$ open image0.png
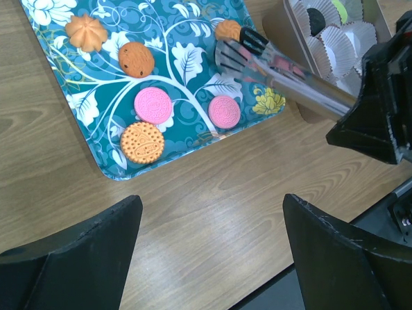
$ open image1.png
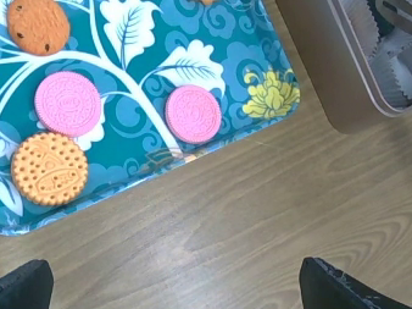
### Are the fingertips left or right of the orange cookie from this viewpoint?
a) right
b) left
a

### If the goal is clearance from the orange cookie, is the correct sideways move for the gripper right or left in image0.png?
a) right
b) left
a

